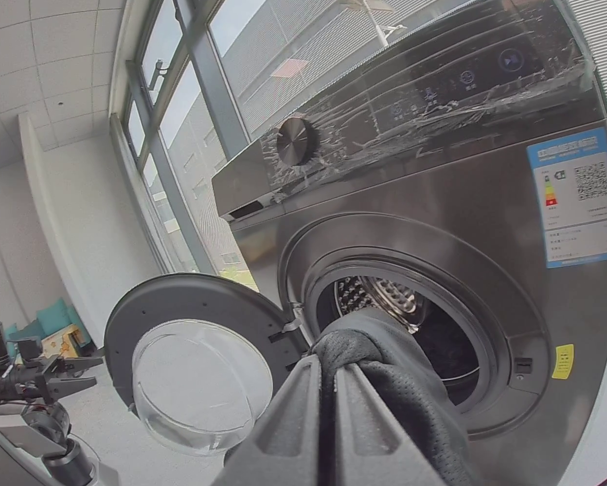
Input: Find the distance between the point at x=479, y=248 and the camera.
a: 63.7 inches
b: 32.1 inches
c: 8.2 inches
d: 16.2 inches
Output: c
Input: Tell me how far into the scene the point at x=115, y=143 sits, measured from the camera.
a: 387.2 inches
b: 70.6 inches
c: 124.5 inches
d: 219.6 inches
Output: c
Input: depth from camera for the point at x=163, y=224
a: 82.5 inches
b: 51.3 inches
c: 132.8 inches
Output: c
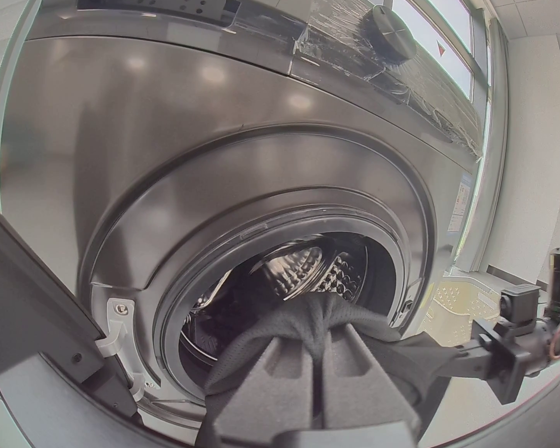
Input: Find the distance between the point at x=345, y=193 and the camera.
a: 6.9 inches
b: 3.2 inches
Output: a
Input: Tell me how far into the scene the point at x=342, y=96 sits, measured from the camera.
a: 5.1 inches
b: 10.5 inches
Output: a
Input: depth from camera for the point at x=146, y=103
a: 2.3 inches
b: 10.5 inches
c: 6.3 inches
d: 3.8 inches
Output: d
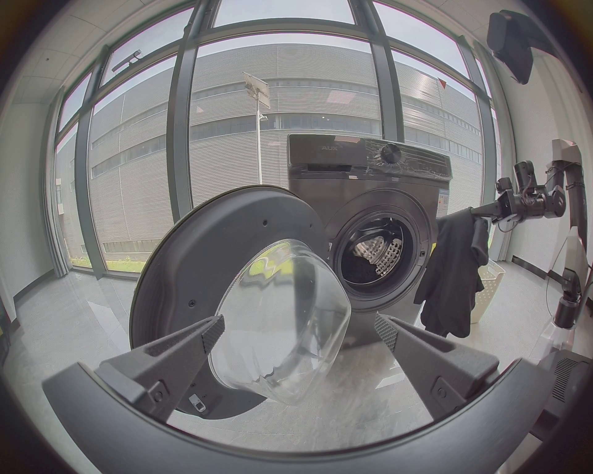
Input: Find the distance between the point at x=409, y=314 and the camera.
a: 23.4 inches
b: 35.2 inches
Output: a
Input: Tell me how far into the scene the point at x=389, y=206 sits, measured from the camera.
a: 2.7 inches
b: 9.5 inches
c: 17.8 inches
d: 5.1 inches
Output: c
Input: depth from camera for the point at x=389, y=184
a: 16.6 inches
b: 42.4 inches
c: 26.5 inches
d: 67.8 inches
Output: a
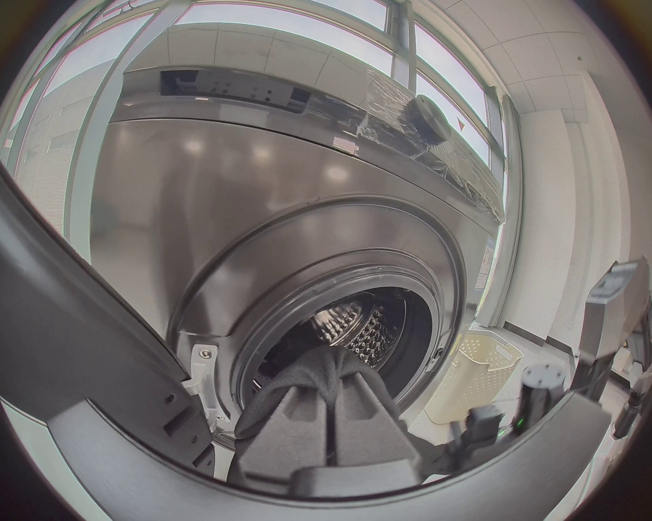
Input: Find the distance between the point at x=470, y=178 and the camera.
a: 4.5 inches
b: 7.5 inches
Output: b
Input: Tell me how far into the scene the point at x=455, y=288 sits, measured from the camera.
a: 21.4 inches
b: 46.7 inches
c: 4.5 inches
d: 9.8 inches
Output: d
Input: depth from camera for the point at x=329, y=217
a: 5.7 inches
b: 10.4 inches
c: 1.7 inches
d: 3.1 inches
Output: a
